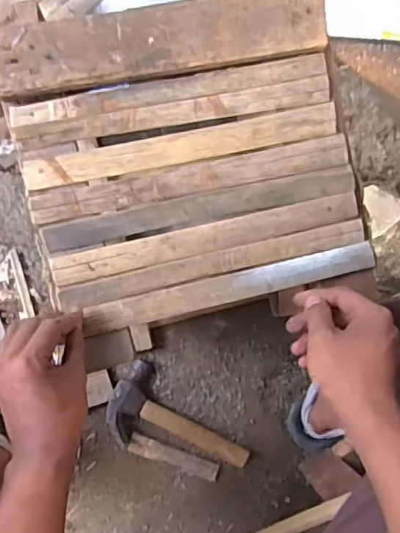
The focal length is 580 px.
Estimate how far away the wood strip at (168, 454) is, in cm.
86.3
